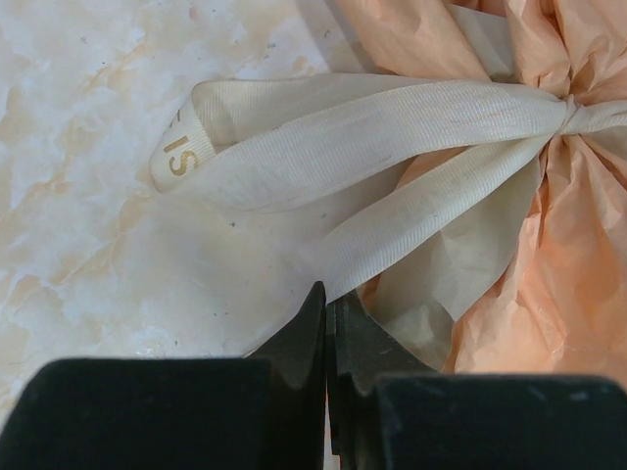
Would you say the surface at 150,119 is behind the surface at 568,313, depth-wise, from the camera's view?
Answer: Yep
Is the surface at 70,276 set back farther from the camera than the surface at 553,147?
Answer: Yep
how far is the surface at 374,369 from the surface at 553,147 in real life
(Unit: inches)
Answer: 3.6
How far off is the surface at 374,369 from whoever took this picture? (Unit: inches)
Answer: 2.9
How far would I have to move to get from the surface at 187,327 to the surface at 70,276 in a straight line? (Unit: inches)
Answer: 1.9
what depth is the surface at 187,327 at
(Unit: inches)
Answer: 6.7
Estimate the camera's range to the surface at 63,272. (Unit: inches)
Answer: 6.6
